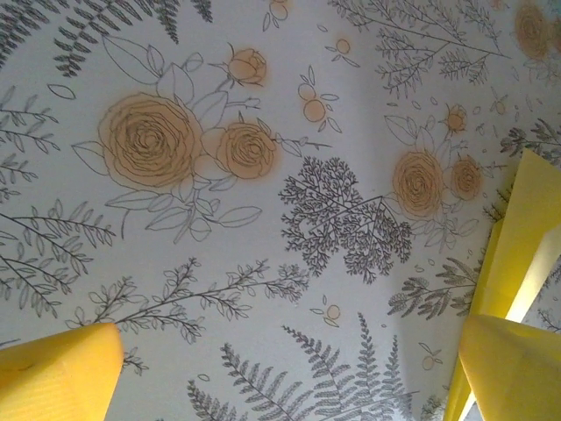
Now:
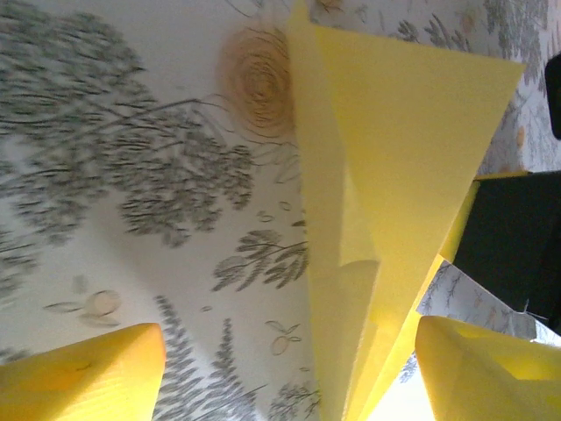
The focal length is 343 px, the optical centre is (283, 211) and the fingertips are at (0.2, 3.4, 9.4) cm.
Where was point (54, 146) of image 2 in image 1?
[319, 224]
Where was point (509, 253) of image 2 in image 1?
out of view
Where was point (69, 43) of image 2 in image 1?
[328, 173]
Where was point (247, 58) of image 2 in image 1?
[408, 169]
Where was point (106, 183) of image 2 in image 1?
[338, 244]
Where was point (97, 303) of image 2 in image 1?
[329, 312]
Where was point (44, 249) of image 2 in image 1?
[311, 278]
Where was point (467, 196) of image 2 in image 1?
out of view
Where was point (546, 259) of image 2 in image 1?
out of view
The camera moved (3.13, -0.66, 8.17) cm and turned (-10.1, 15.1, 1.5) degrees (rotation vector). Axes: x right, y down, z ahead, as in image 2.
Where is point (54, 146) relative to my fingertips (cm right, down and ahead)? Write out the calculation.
Same point in image 1: (319, 224)
Lens distortion: small
Without the rotation = (319, 224) rotated by (10.1, -15.1, -1.5) degrees = (227, 163)
Parallax in x = 227 - 54 = 173 px
Pixels from centre = 227 - 283 = -56 px
Depth = (focal length * move right - pixels from centre * move ahead) / parallax = (343 * 3.13 - (-56) * 8.17) / 173 = (1073.59 - (-457.52)) / 173 = 1531.11 / 173 = 8.9 cm
Right of the camera = (x - centre x) * depth / focal length = (54 - 283) * 8.9 / 343 = -5.9 cm
Down from the camera = (y - centre y) * depth / focal length = (146 - 211) * 8.9 / 343 = -1.7 cm
From the fingertips = (right, down, depth) - fingertips = (-5.9, -1.7, 8.9) - (0.2, 3.4, 9.4) = (-6.1, -5.1, -0.5) cm
Is that point where the fingertips would close? no
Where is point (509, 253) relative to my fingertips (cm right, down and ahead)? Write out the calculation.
Same point in image 1: out of view, so can't triangulate
Estimated depth ~ 13.4 cm
Right of the camera ~ 9.0 cm
Down from the camera ~ 1.7 cm
From the fingertips = (right, down, depth) - fingertips = (9.0, 1.7, 13.4) - (0.2, 3.4, 9.4) = (8.8, -1.7, 4.0) cm
Is that point where the fingertips would close? no
